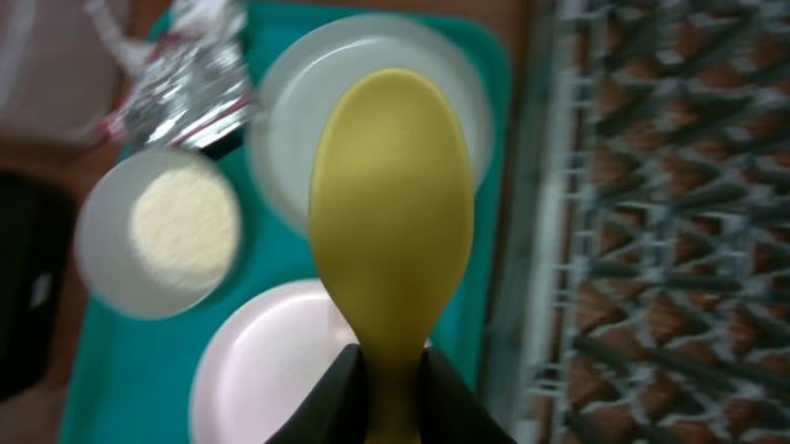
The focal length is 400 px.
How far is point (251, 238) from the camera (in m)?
0.323
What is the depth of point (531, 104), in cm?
26.6
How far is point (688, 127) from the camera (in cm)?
29.8
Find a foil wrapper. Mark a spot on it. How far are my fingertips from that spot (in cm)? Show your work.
Where the fingertips would meet: at (390, 366), depth ≈ 9.5 cm
Foil wrapper: at (188, 105), depth ≈ 29.1 cm
Forward = object depth − fingertip depth = 29.1 − 9.5 = 19.6 cm
Right of the fingertips ≈ -14.8 cm
Down from the fingertips ≈ -11.9 cm
Distance = √(forward² + right² + down²) = √(19.6² + (-14.8)² + (-11.9)²) = 27.3 cm
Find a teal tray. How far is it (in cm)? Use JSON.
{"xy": [138, 355], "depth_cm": 32.1}
